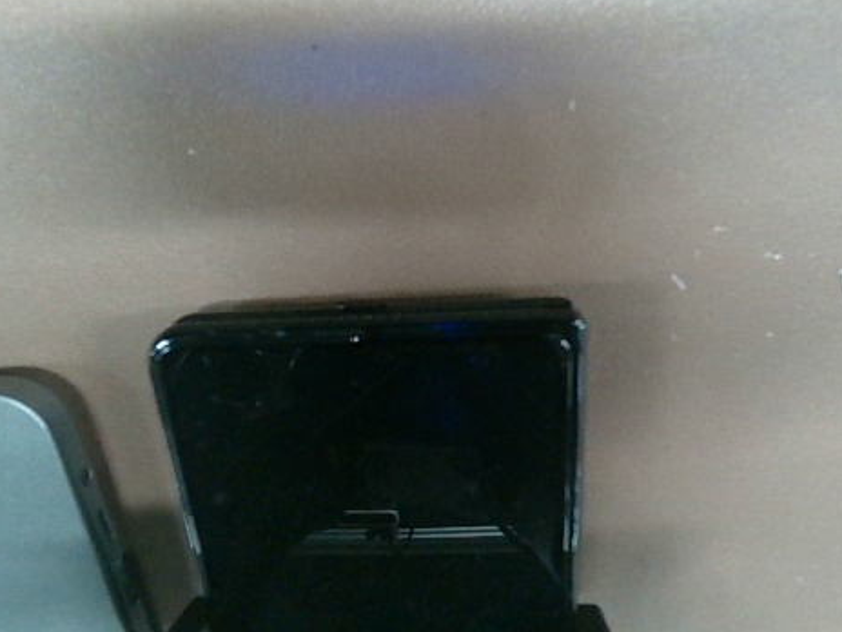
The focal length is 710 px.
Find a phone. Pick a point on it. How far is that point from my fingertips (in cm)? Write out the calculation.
Where the fingertips would meet: at (402, 629), depth ≈ 16.4 cm
Phone: at (378, 462), depth ≈ 12.0 cm
Ahead = object depth − fingertip depth = 12.0 − 16.4 = -4.4 cm
Right of the fingertips ≈ -0.1 cm
Down from the fingertips ≈ -4.5 cm
Distance = √(ahead² + right² + down²) = √((-4.4)² + (-0.1)² + (-4.5)²) = 6.3 cm
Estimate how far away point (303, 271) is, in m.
0.122
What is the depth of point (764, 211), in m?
0.117
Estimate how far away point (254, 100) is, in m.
0.110
